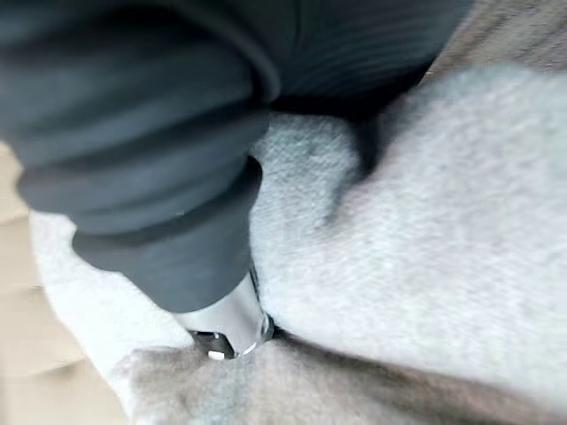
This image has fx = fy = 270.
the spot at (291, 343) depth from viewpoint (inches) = 3.5
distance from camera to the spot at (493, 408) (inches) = 3.2
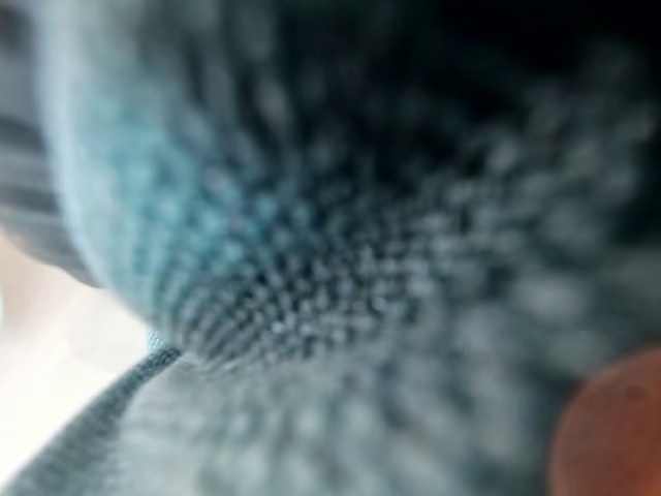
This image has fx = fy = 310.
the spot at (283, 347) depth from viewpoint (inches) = 2.7
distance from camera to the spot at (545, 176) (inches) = 2.3
